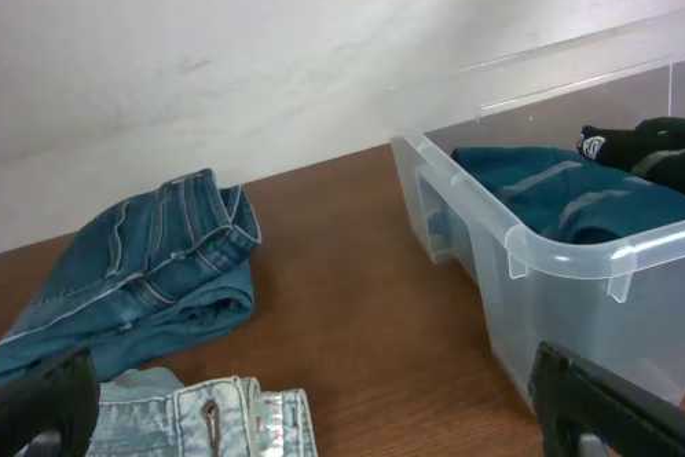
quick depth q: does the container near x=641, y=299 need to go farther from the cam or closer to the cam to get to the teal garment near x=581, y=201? Farther
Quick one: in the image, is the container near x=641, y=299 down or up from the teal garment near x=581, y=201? Down
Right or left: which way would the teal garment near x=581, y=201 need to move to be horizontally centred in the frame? Left
